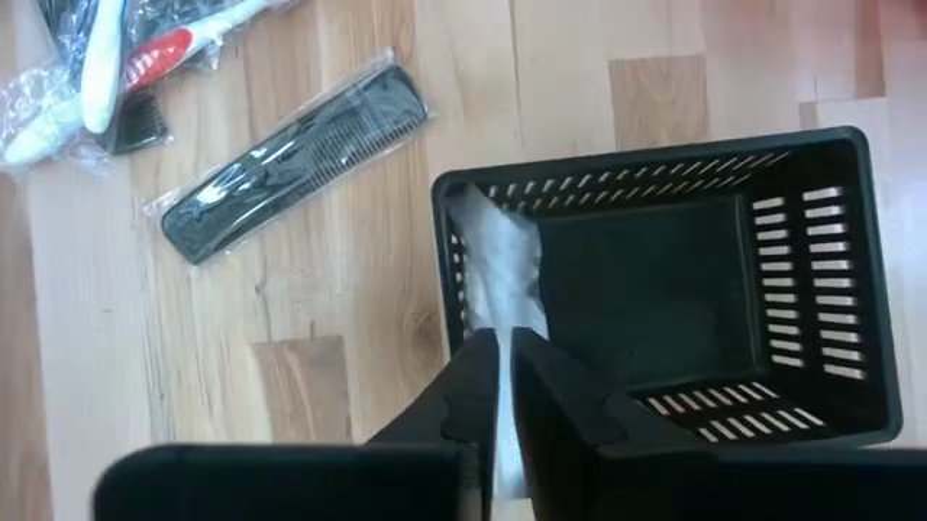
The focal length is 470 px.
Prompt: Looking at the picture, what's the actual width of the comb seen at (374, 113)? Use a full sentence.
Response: From the image, the width of the comb seen at (374, 113) is estimated at 3.0 centimetres.

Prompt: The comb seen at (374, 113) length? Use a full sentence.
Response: Lengthwise, the comb seen at (374, 113) comes in at around 12.6 centimetres.

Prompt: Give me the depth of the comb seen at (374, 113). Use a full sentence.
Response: From where the picture was taken, the comb seen at (374, 113) is about 20.7 centimetres away.

